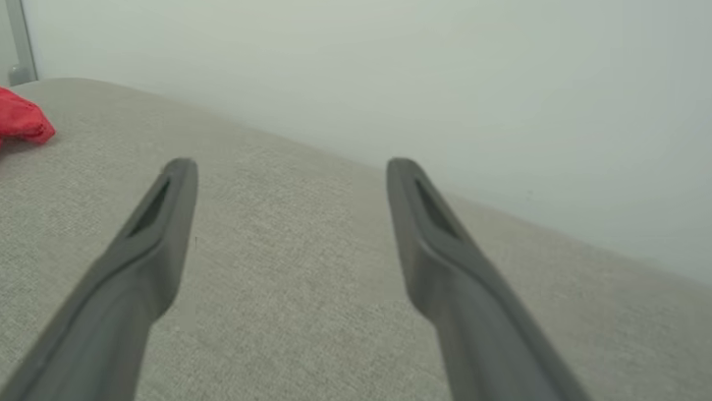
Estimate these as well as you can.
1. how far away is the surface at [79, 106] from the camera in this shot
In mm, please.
515mm
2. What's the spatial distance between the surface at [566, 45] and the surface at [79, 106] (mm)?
540mm
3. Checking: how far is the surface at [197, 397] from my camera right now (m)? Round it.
0.25m
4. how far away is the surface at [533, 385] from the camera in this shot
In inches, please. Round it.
3in
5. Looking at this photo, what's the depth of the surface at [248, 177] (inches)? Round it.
17in
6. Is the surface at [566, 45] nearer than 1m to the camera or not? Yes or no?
Yes
